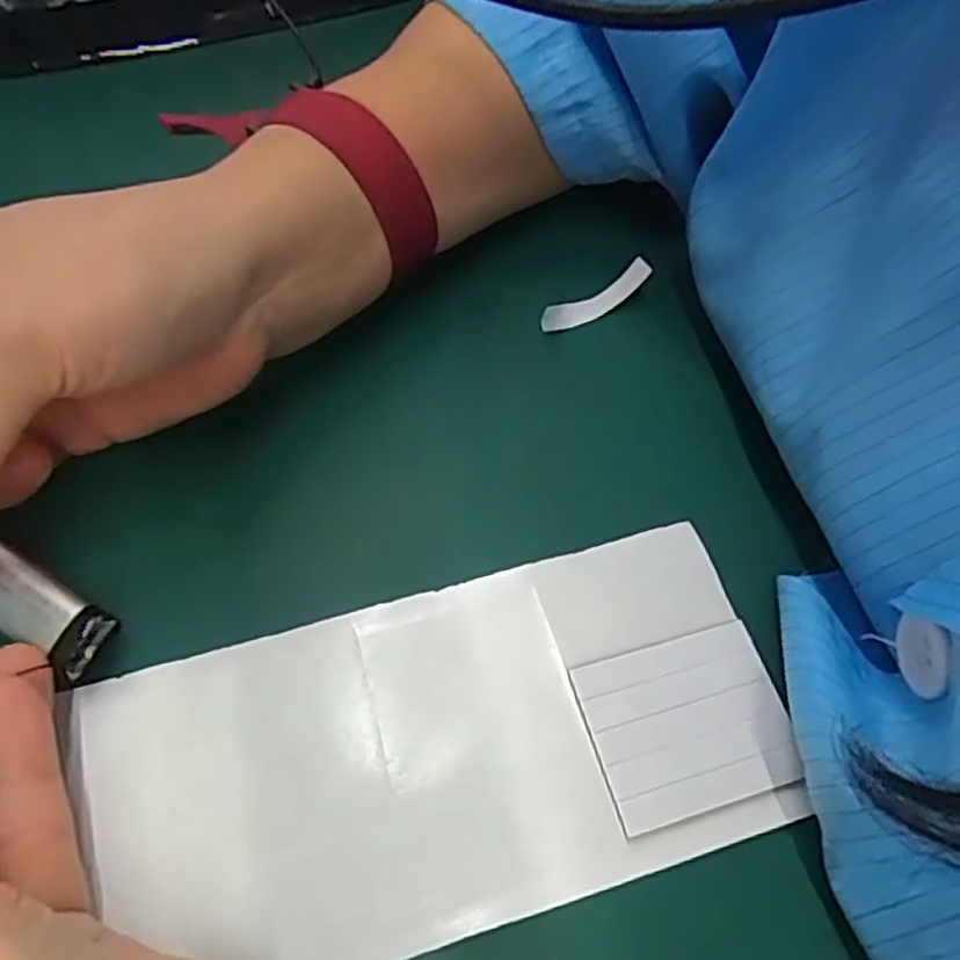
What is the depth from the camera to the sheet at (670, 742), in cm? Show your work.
Edges: (597, 757), (778, 695)
Physical size parallel to the image plane ≈ 4.7 cm
Apparent size = sqrt((778 - 597)^2 + (757 - 695)^2) = 191 px
Focal length ≈ 800 px
Depth = focal length * physical size / apparent size = 800 * 4.7 / 191 = 19.7 cm
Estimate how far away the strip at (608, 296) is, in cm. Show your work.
Edges: (541, 330), (652, 268)
Physical size parallel to the image plane ≈ 4.2 cm
Apparent size = sqrt((652 - 541)^2 + (330 - 268)^2) = 127 px
Depth = focal length * physical size / apparent size = 800 * 4.2 / 127 = 26.5 cm
